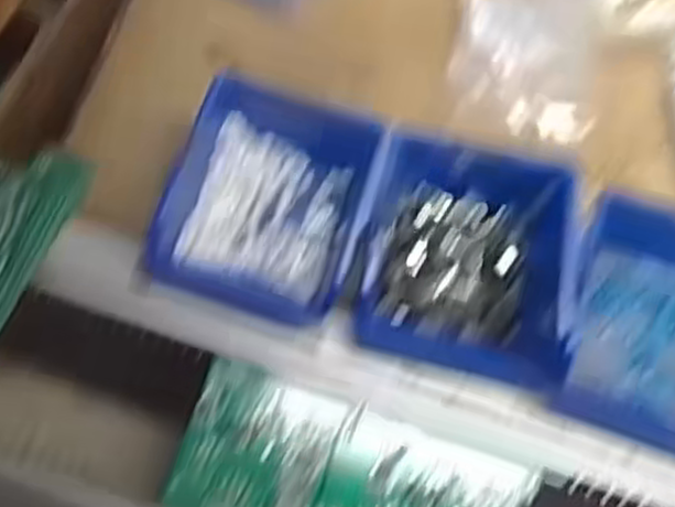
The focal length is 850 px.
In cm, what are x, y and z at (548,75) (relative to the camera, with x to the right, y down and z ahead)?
(15.3, -13.0, 62.2)

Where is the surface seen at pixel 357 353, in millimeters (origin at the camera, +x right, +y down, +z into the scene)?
(11, 59, 531)

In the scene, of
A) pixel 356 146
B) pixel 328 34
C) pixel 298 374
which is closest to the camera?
pixel 298 374

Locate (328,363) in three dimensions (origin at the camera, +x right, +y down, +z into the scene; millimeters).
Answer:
(-6, 65, 528)

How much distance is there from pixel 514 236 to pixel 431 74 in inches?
6.52

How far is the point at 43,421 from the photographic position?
1.939 ft

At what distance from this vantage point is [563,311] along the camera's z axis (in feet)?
1.665

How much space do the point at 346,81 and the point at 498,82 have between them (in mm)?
119

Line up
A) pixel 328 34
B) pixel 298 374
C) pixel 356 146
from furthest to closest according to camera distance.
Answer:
1. pixel 328 34
2. pixel 356 146
3. pixel 298 374

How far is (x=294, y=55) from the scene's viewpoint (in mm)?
632

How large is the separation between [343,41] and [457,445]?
308 mm

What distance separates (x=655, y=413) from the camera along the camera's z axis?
54.2 centimetres

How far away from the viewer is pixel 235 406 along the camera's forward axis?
20.41 inches

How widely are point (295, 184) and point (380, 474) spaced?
191 millimetres

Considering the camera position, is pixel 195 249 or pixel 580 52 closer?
pixel 195 249

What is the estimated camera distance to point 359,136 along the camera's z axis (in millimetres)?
578

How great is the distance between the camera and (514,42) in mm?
615

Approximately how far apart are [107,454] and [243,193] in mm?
220

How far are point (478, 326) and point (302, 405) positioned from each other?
12.0 cm

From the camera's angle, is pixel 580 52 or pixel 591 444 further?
pixel 580 52

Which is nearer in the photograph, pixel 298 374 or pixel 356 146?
pixel 298 374

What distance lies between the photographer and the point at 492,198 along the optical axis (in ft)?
1.892

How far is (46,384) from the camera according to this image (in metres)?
0.584
